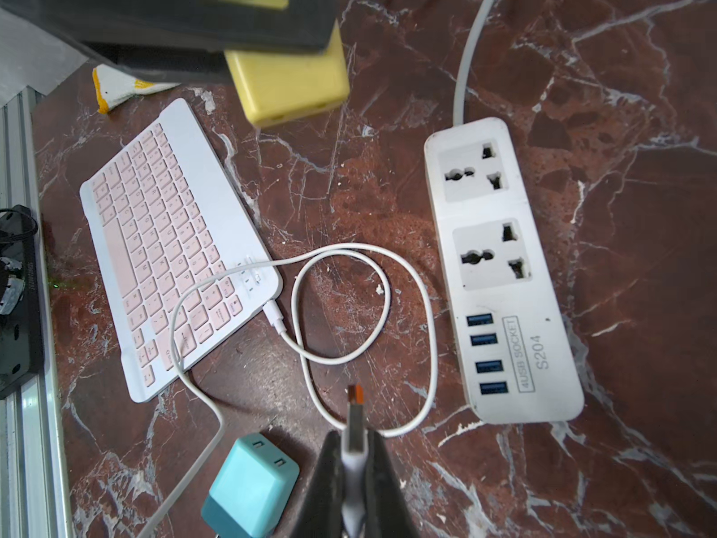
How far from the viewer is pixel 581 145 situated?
0.647 ft

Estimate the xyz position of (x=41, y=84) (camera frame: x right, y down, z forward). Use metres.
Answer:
(-0.466, -0.253, 0.431)

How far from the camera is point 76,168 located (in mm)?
343

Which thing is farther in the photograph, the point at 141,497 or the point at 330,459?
the point at 141,497

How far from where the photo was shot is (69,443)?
24.3cm

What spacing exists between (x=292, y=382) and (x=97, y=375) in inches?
7.34

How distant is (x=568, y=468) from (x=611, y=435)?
26 mm

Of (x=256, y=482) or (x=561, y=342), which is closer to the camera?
(x=561, y=342)

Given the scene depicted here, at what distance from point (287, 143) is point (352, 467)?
0.249m

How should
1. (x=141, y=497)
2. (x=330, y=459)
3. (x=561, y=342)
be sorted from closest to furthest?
(x=330, y=459) → (x=561, y=342) → (x=141, y=497)

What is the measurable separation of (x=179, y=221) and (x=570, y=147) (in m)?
0.309

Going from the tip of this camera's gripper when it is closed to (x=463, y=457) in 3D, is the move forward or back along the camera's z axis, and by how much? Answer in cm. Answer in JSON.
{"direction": "forward", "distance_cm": 7.5}

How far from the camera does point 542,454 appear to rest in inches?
6.32

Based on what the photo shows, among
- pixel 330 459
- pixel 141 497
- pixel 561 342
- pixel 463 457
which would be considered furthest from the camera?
pixel 141 497

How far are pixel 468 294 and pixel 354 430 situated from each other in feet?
0.346

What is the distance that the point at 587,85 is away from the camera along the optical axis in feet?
0.678

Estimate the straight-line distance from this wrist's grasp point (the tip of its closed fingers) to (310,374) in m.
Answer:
0.115

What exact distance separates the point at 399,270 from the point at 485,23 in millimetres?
198

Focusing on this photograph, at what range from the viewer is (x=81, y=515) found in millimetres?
223

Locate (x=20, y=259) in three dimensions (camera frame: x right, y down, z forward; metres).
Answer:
(-0.357, -0.009, 0.308)

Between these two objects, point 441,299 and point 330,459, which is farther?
point 441,299

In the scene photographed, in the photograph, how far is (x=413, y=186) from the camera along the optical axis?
0.221m

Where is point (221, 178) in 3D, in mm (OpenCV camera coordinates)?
(-124, -76, 270)

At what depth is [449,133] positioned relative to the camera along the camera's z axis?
0.190m

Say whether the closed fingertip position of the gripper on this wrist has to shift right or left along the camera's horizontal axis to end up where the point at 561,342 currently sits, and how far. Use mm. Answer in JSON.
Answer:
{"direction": "right", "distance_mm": 98}

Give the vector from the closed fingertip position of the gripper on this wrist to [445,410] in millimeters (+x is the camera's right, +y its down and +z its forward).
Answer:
(53, 26, 83)

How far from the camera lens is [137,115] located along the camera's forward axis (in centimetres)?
33.6
